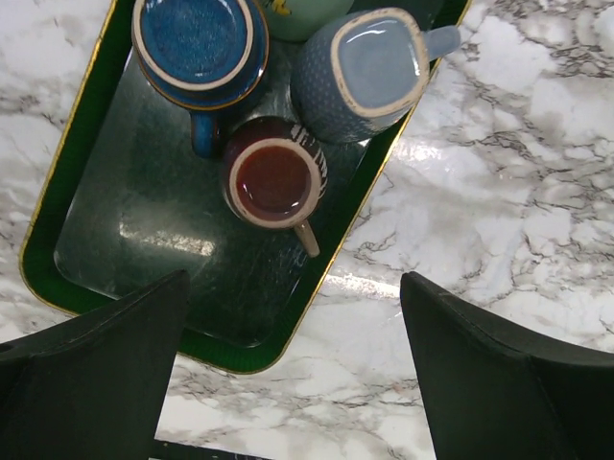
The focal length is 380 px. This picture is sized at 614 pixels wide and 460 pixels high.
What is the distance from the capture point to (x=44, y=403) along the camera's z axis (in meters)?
0.07

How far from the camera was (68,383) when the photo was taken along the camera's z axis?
0.08 meters

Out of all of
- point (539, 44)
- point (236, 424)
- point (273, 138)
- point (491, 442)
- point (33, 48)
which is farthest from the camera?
point (236, 424)

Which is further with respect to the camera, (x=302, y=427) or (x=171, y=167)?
(x=302, y=427)

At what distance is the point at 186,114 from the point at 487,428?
0.23 metres

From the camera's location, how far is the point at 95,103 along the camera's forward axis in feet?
0.74

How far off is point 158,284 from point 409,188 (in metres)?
0.20

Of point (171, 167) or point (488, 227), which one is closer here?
point (171, 167)

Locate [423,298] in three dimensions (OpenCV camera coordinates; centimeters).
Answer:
(3.7, 2.1, 12.1)

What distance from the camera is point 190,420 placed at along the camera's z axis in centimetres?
30.1

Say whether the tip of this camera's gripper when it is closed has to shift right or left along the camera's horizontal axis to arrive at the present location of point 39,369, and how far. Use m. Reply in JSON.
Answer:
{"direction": "left", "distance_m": 0.043}

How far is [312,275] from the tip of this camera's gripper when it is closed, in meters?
0.12

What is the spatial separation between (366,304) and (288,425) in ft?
0.40

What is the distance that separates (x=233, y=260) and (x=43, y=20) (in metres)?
0.19

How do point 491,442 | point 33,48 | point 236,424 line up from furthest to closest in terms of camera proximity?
1. point 236,424
2. point 33,48
3. point 491,442

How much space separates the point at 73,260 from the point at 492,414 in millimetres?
271

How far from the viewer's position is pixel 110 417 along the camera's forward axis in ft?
0.30

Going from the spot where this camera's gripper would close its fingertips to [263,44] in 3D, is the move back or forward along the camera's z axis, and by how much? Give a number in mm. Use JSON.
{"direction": "forward", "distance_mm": 27}

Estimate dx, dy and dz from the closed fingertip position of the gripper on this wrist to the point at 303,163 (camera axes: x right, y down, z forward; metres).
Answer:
(0.004, -0.051, 0.023)

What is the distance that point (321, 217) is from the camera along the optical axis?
269mm

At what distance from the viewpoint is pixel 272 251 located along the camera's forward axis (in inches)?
10.70

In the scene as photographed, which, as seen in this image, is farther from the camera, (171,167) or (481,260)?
(481,260)

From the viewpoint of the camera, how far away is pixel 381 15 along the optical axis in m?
0.16

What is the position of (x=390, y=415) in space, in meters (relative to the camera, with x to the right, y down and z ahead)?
(0.070, 0.156, 0.322)

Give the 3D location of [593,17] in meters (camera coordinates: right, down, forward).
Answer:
(0.198, -0.151, 0.259)

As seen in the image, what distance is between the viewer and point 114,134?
9.47 inches

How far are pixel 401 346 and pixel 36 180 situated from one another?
29.1 centimetres
